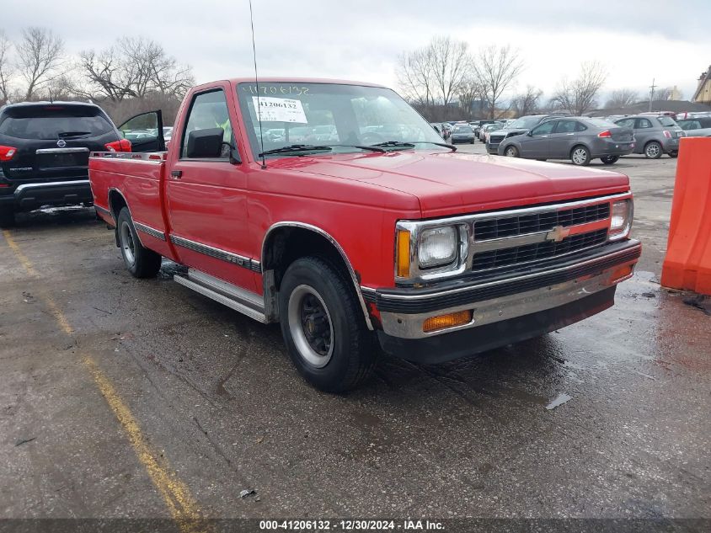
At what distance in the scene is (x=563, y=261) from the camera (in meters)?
3.05

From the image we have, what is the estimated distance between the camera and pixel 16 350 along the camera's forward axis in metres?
4.12

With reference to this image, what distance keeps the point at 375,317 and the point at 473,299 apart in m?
0.49

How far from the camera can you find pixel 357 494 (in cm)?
242

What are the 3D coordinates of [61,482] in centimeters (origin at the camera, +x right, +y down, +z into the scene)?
(-135, 100, 255)

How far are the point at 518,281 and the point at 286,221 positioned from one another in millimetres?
1328

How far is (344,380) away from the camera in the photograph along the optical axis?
3.12 m

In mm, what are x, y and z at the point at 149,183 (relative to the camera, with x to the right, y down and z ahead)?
(-1830, -741, 4927)

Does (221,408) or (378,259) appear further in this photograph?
(221,408)

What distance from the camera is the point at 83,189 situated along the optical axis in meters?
8.47

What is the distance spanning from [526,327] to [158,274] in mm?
4544

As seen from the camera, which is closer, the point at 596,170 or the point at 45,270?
the point at 596,170

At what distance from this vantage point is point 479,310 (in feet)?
8.94

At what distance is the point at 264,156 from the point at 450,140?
2082mm

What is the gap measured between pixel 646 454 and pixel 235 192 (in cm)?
278

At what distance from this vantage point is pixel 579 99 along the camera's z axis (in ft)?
249

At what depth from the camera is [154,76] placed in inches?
2172

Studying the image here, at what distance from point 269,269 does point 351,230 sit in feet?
3.18

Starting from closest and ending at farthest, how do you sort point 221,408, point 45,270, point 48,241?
point 221,408
point 45,270
point 48,241

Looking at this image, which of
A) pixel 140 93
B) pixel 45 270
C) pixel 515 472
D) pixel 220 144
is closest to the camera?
pixel 515 472

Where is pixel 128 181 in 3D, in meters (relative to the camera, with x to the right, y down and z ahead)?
(-2.24, -0.84, 5.46)

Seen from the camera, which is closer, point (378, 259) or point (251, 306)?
point (378, 259)

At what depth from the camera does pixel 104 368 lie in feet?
12.4
